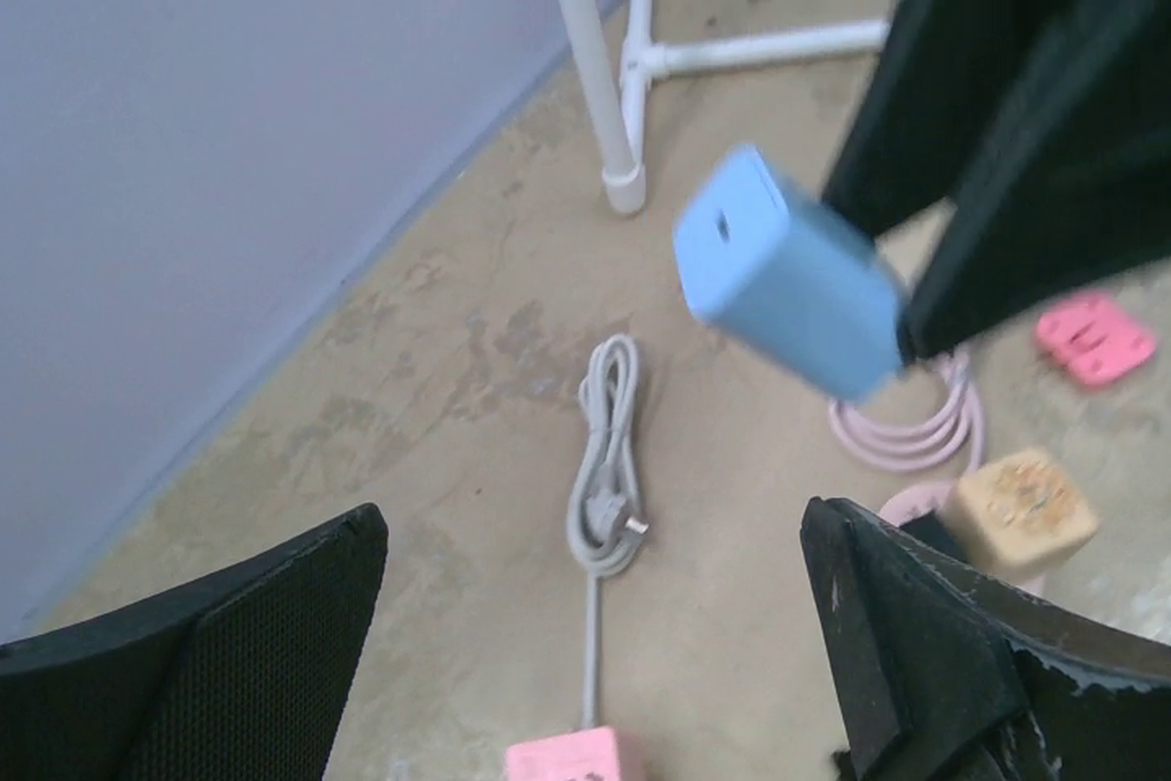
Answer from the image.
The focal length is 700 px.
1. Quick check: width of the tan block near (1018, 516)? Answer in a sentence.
The estimated width of the tan block near (1018, 516) is 2.6 inches.
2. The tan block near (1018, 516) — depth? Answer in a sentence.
The tan block near (1018, 516) sits 14.5 inches from the camera.
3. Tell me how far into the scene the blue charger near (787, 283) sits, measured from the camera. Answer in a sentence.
The estimated depth of the blue charger near (787, 283) from the camera is 5.0 inches.
